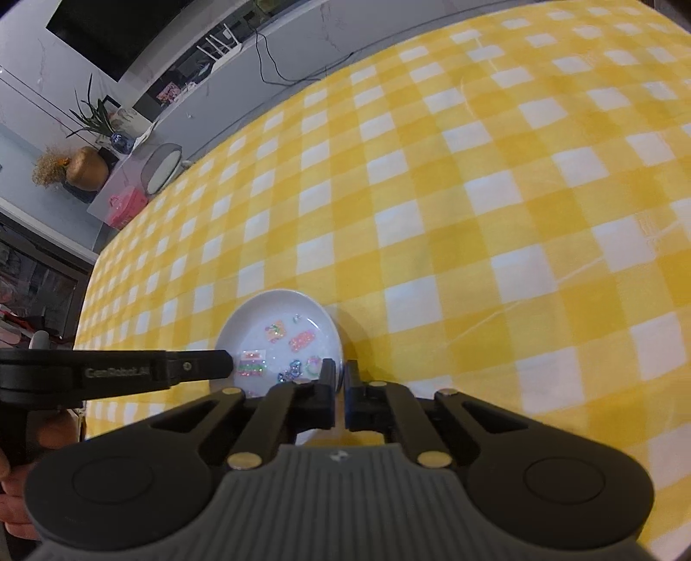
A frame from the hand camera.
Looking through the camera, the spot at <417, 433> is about 2.6 inches away.
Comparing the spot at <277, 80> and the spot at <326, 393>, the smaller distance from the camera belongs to the spot at <326, 393>.
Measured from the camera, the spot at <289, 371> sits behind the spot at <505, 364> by 1.6 inches.
